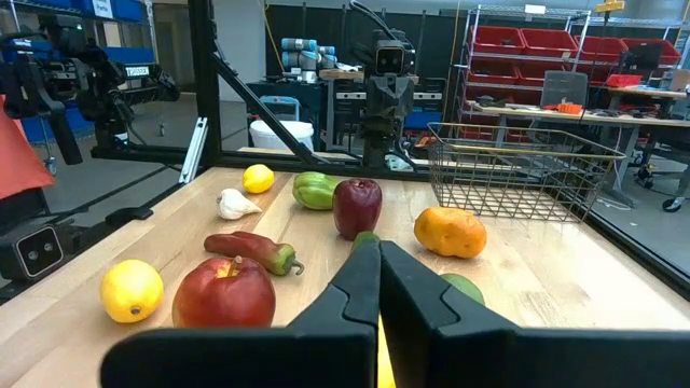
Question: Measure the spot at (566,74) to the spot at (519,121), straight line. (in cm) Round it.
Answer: 63

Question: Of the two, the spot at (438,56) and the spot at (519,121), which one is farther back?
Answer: spot at (438,56)

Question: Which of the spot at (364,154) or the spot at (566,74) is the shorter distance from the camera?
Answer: spot at (364,154)

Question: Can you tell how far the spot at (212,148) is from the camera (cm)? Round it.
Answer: 76

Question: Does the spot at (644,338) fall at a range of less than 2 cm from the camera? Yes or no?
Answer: No

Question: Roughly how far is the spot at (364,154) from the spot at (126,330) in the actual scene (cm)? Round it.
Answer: 54

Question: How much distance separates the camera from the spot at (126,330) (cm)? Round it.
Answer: 31

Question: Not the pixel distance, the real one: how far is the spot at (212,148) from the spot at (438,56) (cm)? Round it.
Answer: 391

